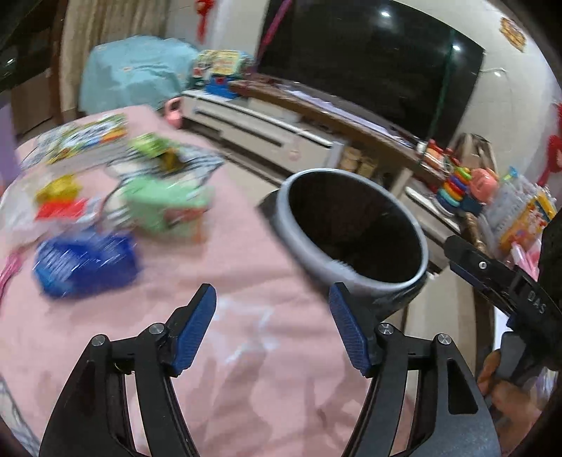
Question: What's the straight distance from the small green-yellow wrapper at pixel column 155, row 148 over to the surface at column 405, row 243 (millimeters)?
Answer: Approx. 390 millimeters

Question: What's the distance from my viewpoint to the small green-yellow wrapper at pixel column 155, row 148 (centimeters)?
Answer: Approx. 27.2 centimeters

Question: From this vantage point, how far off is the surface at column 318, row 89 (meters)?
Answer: Approx. 0.997 meters

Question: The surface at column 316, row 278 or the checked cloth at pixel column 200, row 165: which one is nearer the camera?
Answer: The surface at column 316, row 278

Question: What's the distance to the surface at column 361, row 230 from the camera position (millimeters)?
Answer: Approx. 343 millimeters

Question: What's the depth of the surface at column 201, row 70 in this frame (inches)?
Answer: Approx. 47.3 inches

